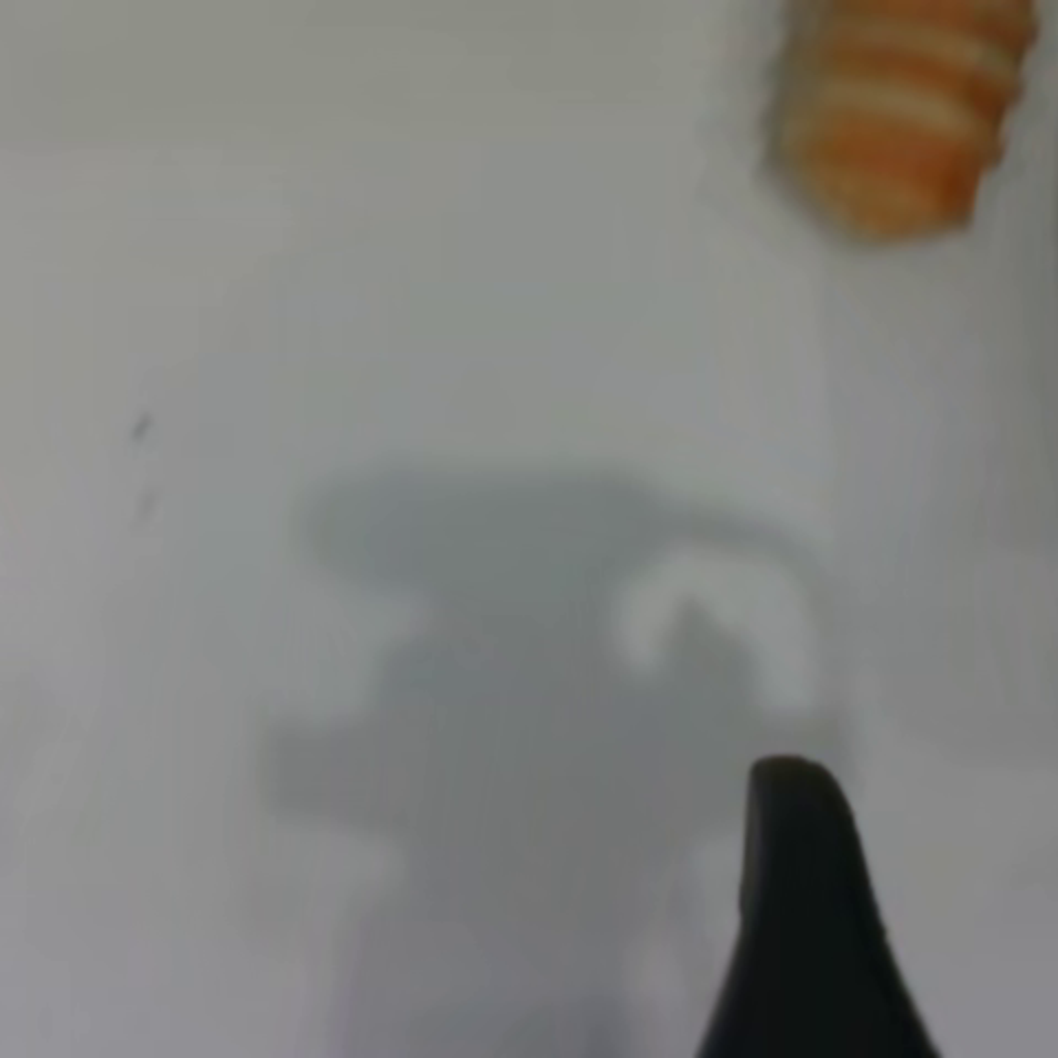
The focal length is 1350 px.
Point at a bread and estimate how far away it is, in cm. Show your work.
Position in the image: (900, 89)
Edges: (781, 120), (1003, 120)
Span in pixels = 1003 − 781 = 222 px
True span ≈ 5.7 cm
Depth = focal length × true span / span in pixels = 1350 × 5.7 / 222 = 34.7 cm
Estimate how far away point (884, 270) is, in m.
0.38
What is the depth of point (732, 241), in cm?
37.9
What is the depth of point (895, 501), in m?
0.38
